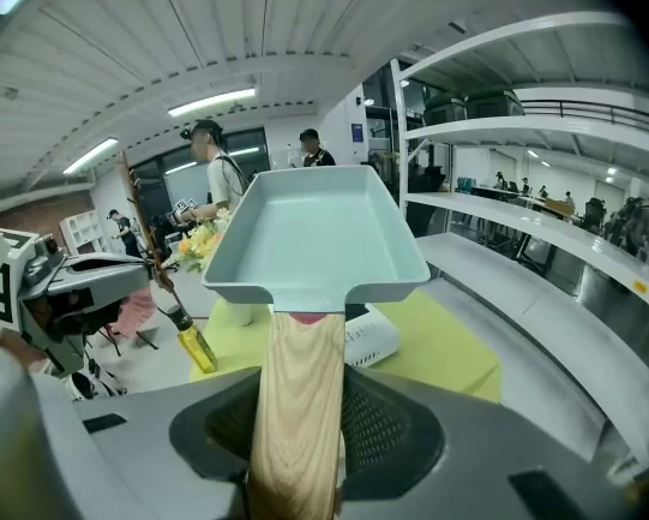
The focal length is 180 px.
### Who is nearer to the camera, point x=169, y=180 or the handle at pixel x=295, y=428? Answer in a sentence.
It looks like the handle at pixel x=295, y=428 is nearer.

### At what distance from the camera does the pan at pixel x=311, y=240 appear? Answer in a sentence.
It's roughly 17.5 centimetres from the lens.

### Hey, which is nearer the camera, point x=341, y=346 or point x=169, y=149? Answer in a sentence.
The nearer one is point x=341, y=346.

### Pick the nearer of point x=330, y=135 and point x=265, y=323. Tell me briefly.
Point x=265, y=323, it seems.

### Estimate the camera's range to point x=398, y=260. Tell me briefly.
Close to 15.0 centimetres.

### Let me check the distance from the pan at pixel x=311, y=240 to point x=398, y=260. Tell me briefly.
~8.2 centimetres

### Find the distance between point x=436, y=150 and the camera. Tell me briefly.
489.6 centimetres.

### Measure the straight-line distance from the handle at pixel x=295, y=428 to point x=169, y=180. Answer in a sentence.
That's roughly 527.4 centimetres.

